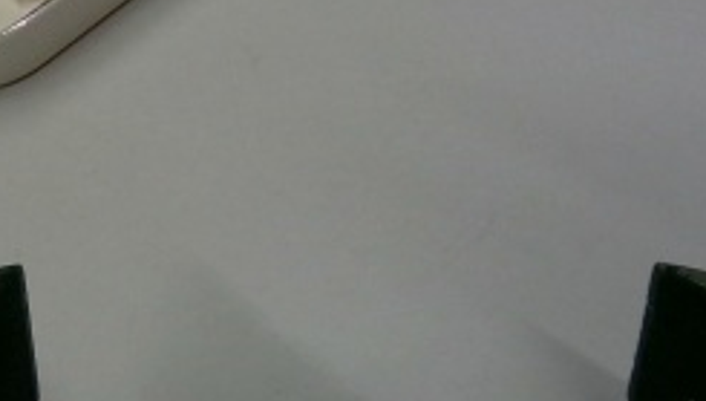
**Question:** Please report the distance between the lens and point (82, 96). Answer in cm. Tell me briefly.
**Answer:** Point (82, 96) is at a depth of 16.8 centimetres.

**Question:** Which is closer to the camera if you compare point (381, 269) and point (7, 122)? Answer in a sentence.
**Answer:** In this photo, of point (381, 269) and point (7, 122), the one closer to the camera is point (381, 269).

**Question:** Is the camera more than 7.1 centimetres away from point (586, 15)?
**Answer:** Yes

**Question:** Which of point (646, 246) and point (635, 47) is at the front, depth-wise? Answer in a sentence.
**Answer:** Comparing point (646, 246) with point (635, 47), the nearer to the camera is point (646, 246).

